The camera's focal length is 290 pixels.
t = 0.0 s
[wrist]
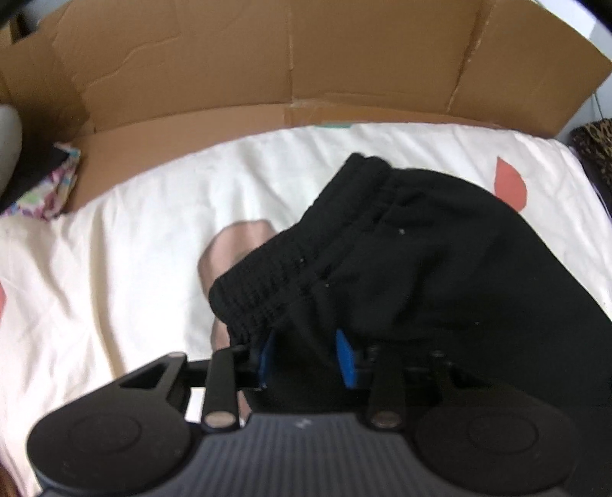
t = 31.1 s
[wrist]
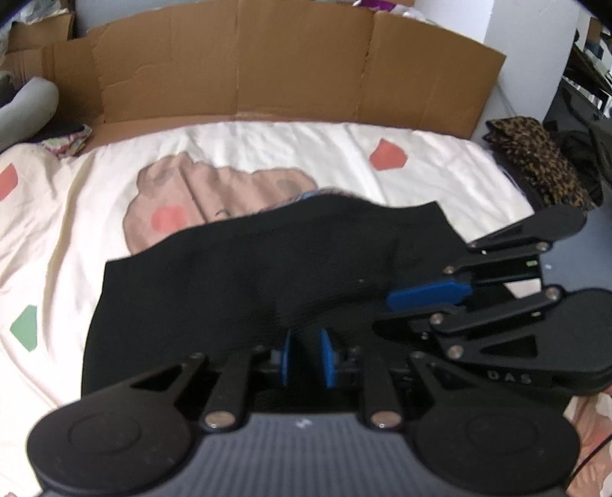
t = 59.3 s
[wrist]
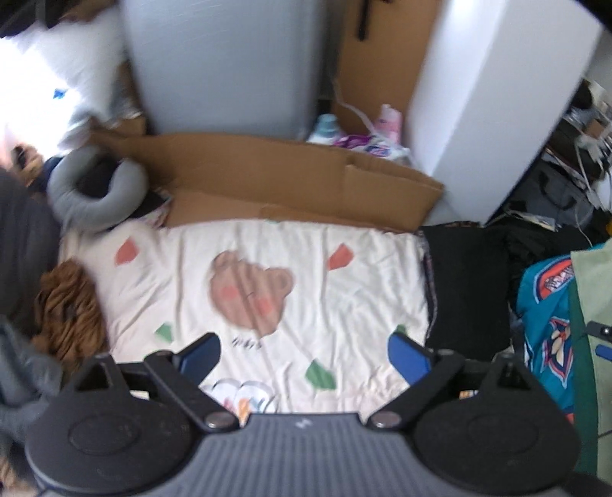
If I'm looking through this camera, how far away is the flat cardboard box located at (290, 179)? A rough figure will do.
Approx. 71 cm
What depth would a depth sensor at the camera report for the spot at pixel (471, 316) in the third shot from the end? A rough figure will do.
Approx. 15 cm
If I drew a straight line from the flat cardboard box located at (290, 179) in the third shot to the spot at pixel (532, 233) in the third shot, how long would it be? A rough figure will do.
Approx. 68 cm
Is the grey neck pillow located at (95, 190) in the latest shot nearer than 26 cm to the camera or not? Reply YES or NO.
NO
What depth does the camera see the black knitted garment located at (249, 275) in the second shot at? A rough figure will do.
Approx. 17 cm
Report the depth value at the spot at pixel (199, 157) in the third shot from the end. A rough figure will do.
Approx. 24 cm
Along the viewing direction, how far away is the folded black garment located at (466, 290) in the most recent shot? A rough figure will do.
Approx. 56 cm
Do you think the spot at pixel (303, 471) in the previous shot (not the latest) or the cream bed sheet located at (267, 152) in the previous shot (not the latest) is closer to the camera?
The spot at pixel (303, 471) in the previous shot (not the latest)
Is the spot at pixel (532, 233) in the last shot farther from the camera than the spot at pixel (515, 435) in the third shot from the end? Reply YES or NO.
YES
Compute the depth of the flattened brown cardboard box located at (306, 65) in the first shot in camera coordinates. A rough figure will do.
Approx. 26 cm
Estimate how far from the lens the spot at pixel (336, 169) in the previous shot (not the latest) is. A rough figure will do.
Approx. 32 cm
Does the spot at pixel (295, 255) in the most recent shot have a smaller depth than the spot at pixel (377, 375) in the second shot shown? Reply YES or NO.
NO
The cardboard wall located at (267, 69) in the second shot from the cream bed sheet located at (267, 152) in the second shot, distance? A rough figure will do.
Approx. 19 cm
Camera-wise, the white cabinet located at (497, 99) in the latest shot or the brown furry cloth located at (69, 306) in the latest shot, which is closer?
The white cabinet
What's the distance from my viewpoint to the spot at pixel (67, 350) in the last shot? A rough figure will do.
Approx. 46 cm
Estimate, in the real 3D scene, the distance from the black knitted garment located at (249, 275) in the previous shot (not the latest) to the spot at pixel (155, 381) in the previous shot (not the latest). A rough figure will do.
Approx. 10 cm
